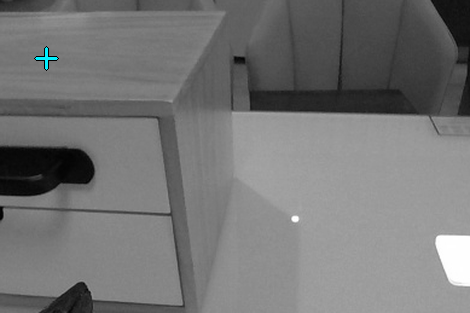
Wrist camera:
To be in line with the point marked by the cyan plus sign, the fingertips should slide 0.18 m to the left.
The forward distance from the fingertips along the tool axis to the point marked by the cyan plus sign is 0.34 m.
